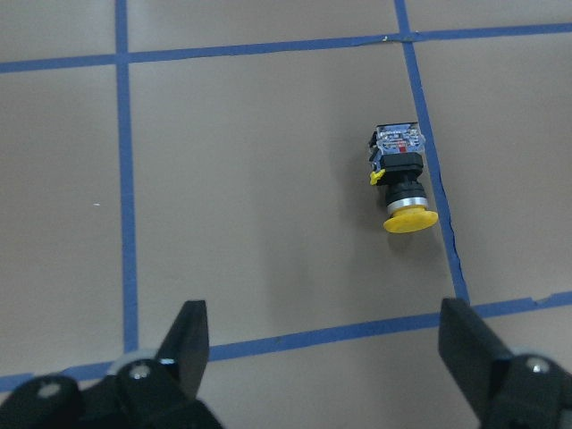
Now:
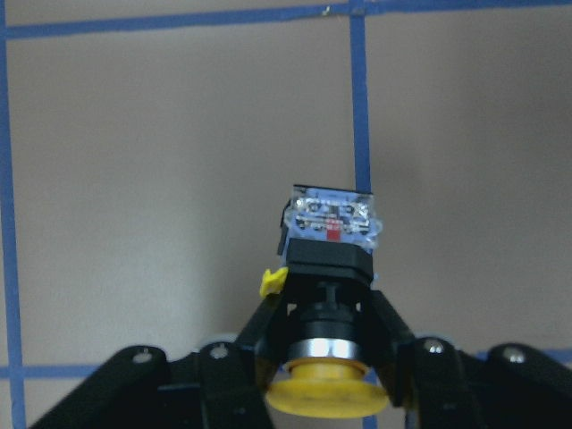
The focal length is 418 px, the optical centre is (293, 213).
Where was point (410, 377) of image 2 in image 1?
on the gripper
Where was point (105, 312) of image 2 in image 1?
[228, 225]
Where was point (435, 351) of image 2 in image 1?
on the gripper
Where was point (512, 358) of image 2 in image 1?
on the gripper
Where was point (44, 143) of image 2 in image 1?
[161, 96]
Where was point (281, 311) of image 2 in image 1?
on the gripper
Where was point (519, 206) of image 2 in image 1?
[530, 131]
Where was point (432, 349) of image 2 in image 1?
on the gripper
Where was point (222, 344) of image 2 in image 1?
on the gripper
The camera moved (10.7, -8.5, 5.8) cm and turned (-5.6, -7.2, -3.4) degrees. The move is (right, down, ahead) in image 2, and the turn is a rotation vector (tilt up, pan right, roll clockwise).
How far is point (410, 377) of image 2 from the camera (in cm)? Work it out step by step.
In image 1: it moves with the camera, so can't triangulate
Depth by eye ≈ 10.1 cm
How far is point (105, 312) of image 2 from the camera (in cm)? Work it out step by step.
In image 1: (228, 225)
Lens distortion: small
Corrected for the turn = (228, 225) rotated by (5.6, 7.2, 3.4) degrees = (282, 182)
Shift in x = 282 - 105 = 177 px
Pixels from centre = 282 - 293 = -11 px
Depth = (focal length * move right - pixels from centre * move ahead) / shift = (418 * 10.7 - (-11) * 5.8) / 177 = (4472.6 - (-63.8)) / 177 = 4536.4 / 177 = 25.6 cm
